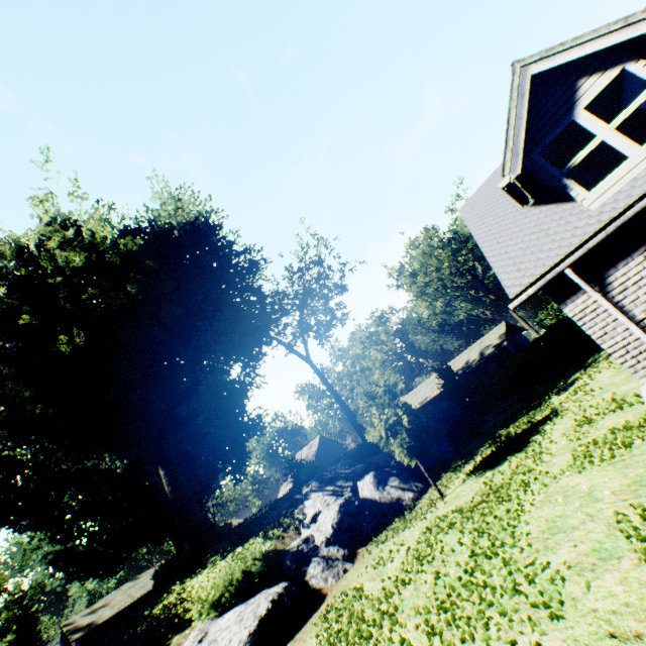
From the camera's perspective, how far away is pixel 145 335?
82.5 feet

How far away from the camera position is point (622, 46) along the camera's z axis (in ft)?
19.5

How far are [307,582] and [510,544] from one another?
7454 mm

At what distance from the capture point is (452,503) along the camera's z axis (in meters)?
10.1

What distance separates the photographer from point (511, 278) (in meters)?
7.44

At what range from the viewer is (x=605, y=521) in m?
4.68

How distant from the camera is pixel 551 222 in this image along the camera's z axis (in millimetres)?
7293

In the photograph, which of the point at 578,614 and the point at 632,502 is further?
the point at 632,502

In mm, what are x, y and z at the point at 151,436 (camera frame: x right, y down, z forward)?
(-11761, 7806, 22203)

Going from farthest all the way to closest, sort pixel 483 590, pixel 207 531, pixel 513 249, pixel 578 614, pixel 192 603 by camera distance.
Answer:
1. pixel 207 531
2. pixel 192 603
3. pixel 513 249
4. pixel 483 590
5. pixel 578 614

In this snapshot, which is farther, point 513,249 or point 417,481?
point 417,481

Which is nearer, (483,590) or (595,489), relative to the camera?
(483,590)

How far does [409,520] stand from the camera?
11.1 m

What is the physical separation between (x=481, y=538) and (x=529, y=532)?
4.52 feet

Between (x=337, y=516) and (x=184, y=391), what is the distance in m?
20.0

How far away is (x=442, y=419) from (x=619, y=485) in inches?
824

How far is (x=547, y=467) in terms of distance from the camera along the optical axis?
26.2 ft

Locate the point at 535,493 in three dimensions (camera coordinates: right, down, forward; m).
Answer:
(4.69, 3.76, 7.13)

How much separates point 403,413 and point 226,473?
202 ft

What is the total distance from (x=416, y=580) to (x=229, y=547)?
1138 centimetres

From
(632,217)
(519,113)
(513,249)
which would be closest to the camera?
(632,217)

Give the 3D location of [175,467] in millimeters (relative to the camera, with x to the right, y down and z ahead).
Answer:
(-12039, 11793, 26297)

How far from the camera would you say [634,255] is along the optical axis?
591 centimetres
